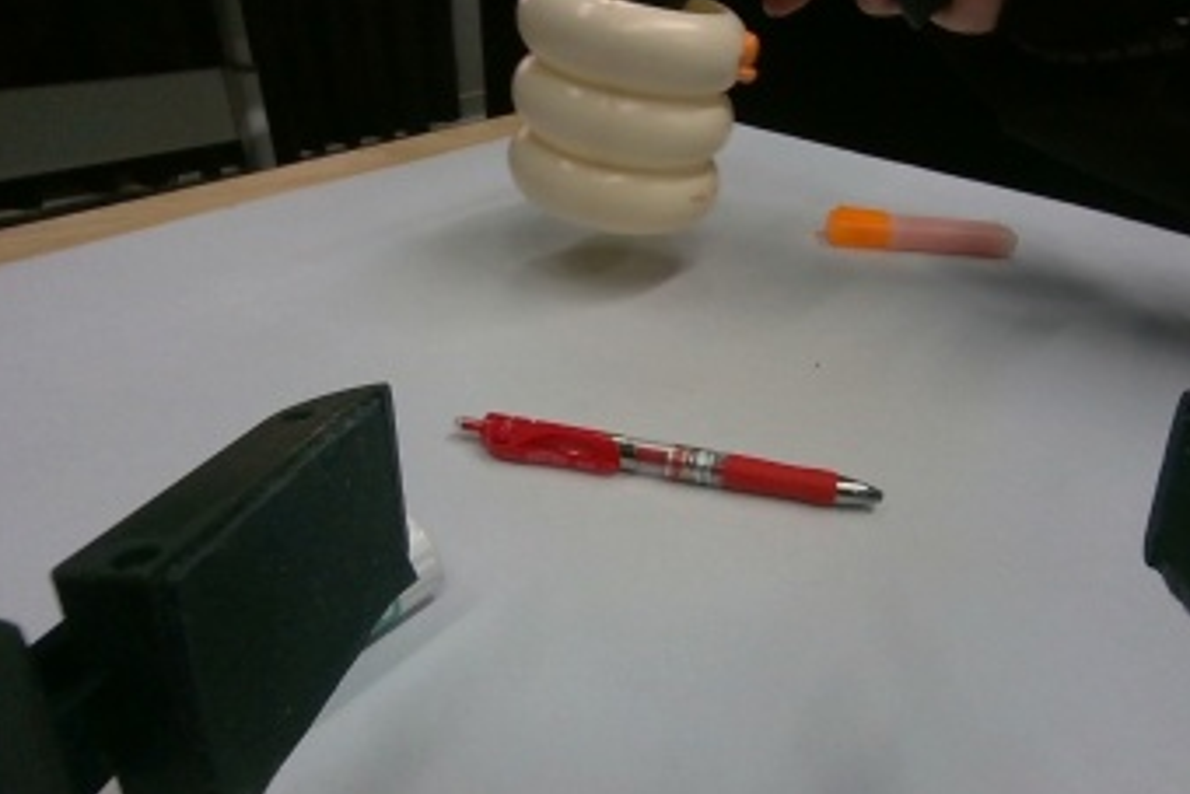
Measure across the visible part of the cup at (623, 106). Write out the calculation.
Actual span: about 9.8 cm
Endpoints: (516, 80), (730, 133)
Apparent span = sqrt((730 - 516)^2 + (133 - 80)^2) = 220 px
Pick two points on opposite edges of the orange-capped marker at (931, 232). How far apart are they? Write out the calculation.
Actual span: about 11.8 cm
Endpoints: (824, 226), (1013, 238)
Apparent span = sqrt((1013 - 824)^2 + (238 - 226)^2) = 189 px
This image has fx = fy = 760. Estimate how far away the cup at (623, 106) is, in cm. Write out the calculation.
Depth = focal length * actual span / apparent span = 760 * 9.8 / 220 = 33.9 cm
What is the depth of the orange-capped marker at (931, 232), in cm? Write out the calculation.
Depth = focal length * actual span / apparent span = 760 * 11.8 / 189 = 47.4 cm
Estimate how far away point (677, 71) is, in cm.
31.2
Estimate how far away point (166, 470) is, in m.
0.244
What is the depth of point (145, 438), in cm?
25.5
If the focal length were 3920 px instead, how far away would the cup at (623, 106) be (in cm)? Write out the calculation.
Depth = focal length * actual span / apparent span = 3920 * 9.8 / 220 = 174.6 cm
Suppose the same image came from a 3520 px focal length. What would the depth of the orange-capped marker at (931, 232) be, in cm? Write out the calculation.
Depth = focal length * actual span / apparent span = 3520 * 11.8 / 189 = 219.8 cm
